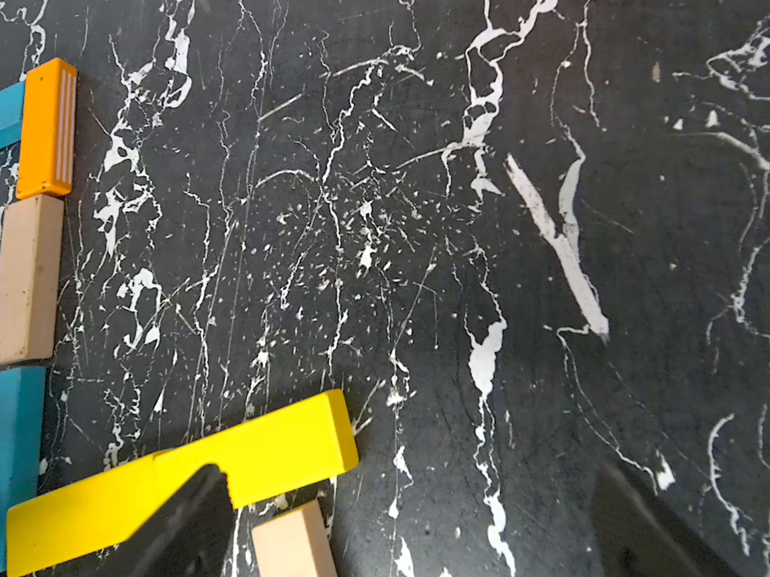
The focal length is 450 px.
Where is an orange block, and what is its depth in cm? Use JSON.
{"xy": [54, 80], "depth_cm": 28.7}
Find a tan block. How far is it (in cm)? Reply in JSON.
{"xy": [292, 544], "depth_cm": 17.7}
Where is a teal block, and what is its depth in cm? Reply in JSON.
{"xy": [9, 409], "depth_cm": 23.2}
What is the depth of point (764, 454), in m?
0.151
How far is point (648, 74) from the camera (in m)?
0.193
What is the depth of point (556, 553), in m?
0.162
